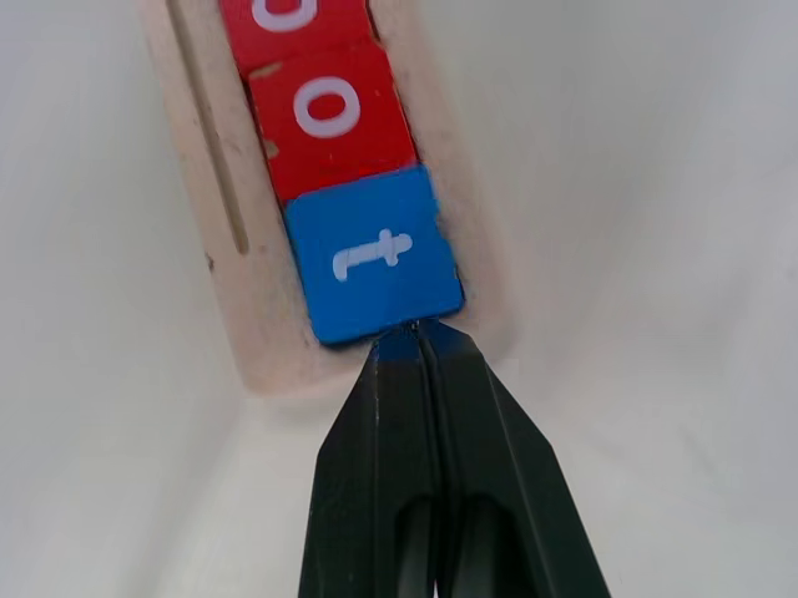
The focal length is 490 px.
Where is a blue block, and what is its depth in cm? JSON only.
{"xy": [375, 261], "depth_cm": 10.2}
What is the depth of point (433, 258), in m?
0.102
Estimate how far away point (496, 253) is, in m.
0.113
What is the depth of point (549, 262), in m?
0.114
